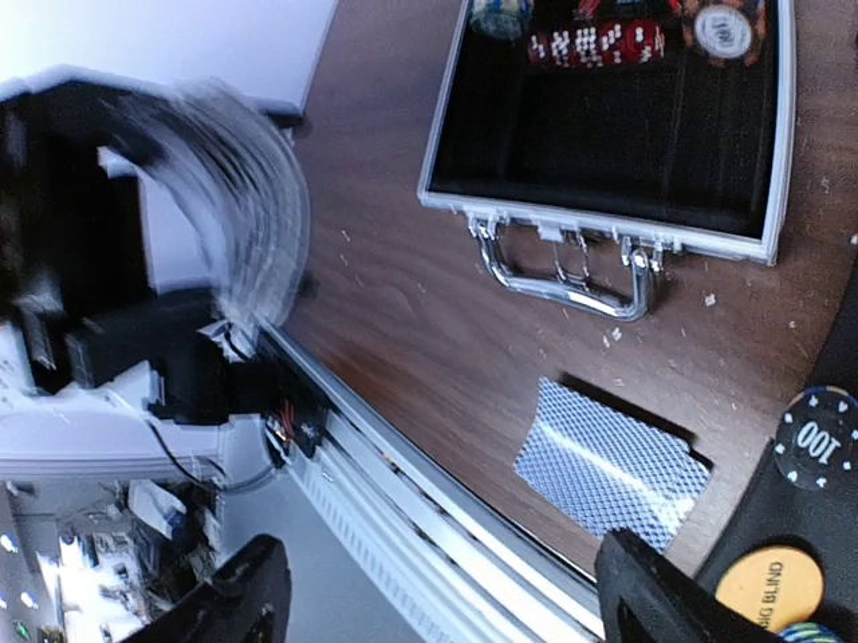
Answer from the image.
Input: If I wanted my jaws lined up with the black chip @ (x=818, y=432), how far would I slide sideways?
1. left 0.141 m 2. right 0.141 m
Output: 2
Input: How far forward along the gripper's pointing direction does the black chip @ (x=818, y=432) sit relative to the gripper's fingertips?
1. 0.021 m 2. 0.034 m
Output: 2
